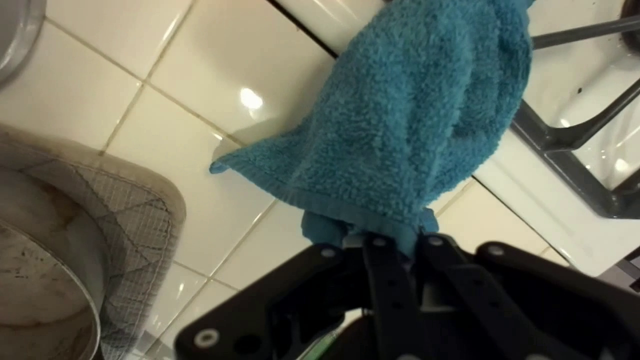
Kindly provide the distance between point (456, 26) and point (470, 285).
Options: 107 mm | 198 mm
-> 107 mm
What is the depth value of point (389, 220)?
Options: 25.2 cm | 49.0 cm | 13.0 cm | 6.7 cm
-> 13.0 cm
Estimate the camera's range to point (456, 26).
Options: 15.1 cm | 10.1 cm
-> 15.1 cm
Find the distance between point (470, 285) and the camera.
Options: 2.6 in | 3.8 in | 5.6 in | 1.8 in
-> 3.8 in
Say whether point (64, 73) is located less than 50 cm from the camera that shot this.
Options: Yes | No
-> Yes
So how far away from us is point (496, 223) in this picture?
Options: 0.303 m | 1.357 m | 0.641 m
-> 0.303 m
